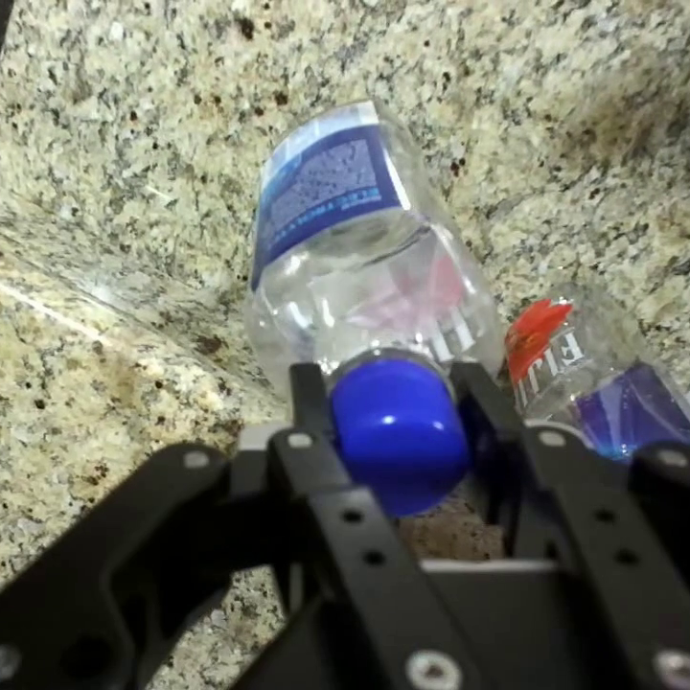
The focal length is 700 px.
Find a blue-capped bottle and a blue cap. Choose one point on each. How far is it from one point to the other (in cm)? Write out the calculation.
Blue-capped bottle: pixel (368, 281), depth ≈ 19.1 cm
Blue cap: pixel (402, 442), depth ≈ 14.9 cm
Offset across the image ≈ 3.8 cm
Depth offset = 19.1 − 14.9 = 4.2 cm
Total distance = √(offset across the image² + depth offset²) = √(3.8² + 4.2²) = 5.7 cm
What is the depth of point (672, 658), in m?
0.071
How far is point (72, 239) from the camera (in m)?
0.436
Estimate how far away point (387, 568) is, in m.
0.087
